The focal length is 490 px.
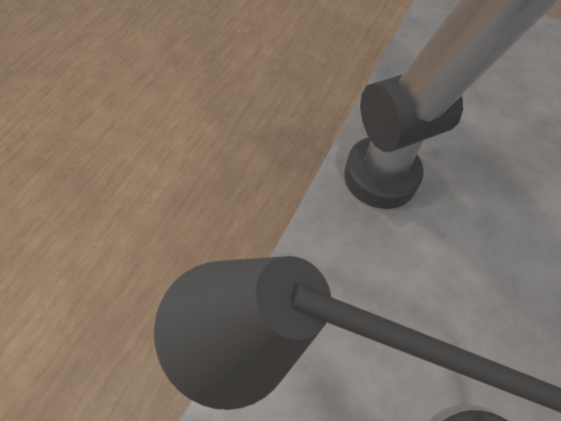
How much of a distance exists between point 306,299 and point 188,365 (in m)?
0.083

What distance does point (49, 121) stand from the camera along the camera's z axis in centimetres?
151.8

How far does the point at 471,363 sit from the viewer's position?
0.761 feet

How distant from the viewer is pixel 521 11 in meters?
0.363

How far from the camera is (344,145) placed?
70.8cm

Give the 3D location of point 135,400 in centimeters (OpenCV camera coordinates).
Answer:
(-32.9, 43.1, 111.8)

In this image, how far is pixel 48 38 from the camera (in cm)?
170.0

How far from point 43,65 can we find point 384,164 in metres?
1.418

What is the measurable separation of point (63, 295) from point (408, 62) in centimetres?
97.4

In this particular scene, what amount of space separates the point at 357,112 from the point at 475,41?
0.342 m

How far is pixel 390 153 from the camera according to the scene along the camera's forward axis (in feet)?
1.933

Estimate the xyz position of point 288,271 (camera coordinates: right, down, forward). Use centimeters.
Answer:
(0.4, 2.9, 23.2)

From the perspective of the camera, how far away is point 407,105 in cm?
51.6

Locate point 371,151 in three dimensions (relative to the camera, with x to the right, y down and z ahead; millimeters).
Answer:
(116, -74, 617)

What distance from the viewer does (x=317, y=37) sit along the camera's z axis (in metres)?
1.816

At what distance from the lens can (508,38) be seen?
39.2cm
